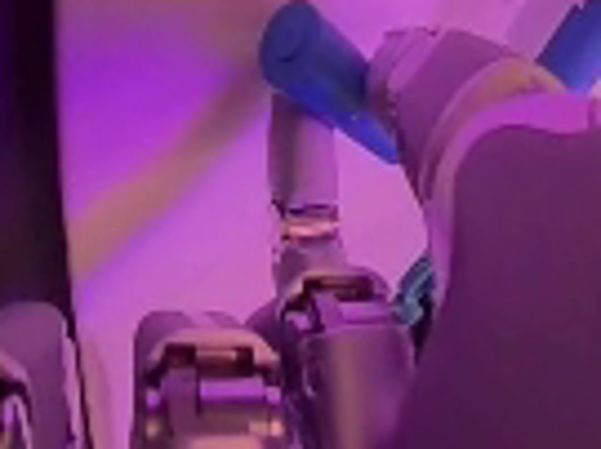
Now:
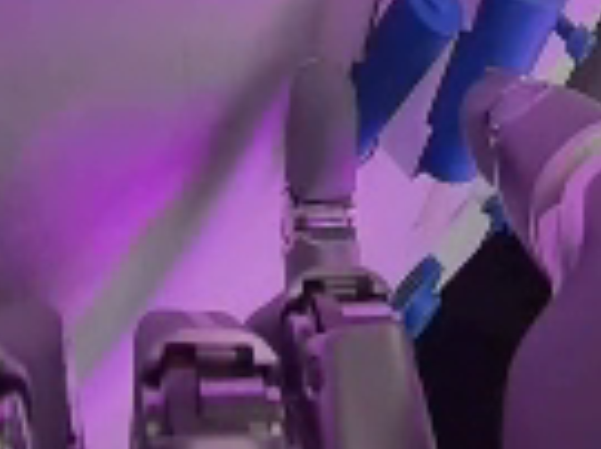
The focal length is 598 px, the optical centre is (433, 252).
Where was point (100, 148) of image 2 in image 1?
[319, 3]
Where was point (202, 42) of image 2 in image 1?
out of view
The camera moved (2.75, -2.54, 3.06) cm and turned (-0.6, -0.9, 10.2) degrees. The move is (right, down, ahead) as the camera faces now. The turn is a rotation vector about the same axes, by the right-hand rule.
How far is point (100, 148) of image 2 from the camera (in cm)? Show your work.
Match in image 1: (319, 3)
Lens distortion: too large to triangulate
Estimated depth: about 9.3 cm
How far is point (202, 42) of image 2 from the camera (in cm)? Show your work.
Match in image 1: out of view, so can't triangulate
Estimated depth: about 10.0 cm
